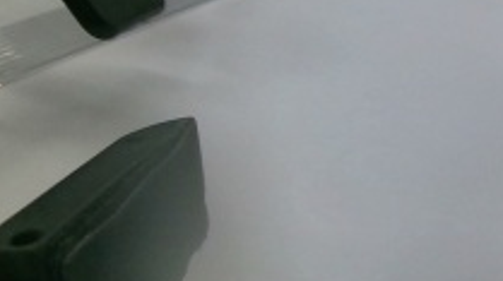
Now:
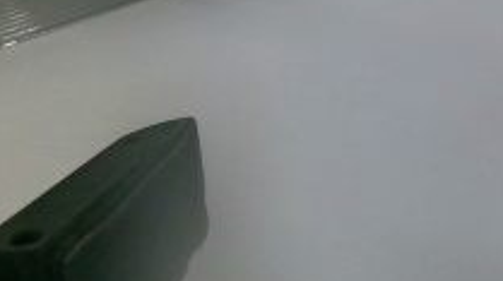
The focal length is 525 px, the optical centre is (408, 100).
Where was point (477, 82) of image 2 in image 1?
[475, 110]
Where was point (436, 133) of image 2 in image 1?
[437, 167]
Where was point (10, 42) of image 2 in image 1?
out of view
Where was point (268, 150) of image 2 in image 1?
[266, 192]
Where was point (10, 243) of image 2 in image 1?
on the gripper
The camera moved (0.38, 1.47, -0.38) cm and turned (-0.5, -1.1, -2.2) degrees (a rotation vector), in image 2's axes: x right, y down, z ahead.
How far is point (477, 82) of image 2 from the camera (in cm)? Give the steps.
Match in image 1: (475, 110)
Lens distortion: small
Corrected for the turn = (475, 110) rotated by (0.5, 1.1, 2.2) degrees = (485, 108)
Disparity in y = 108 - 82 = 26 px
Pixels from centre = 108 - 100 = 8 px
Depth = (focal length × move down - pixels from centre × move ahead) / disparity = (525 × 1.47 - 8 × (-0.38)) / 26 = (771.75 - (-3.04)) / 26 = 774.79 / 26 = 29.8 cm
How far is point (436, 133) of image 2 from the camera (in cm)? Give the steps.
Match in image 1: (437, 167)
Lens distortion: small
Corrected for the turn = (437, 167) rotated by (0.5, 1.1, 2.2) degrees = (445, 164)
Disparity in y = 164 - 133 = 31 px
Pixels from centre = 164 - 100 = 64 px
Depth = (focal length × move down - pixels from centre × move ahead) / disparity = (525 × 1.47 - 64 × (-0.38)) / 31 = (771.75 - (-24.32)) / 31 = 796.07 / 31 = 25.7 cm
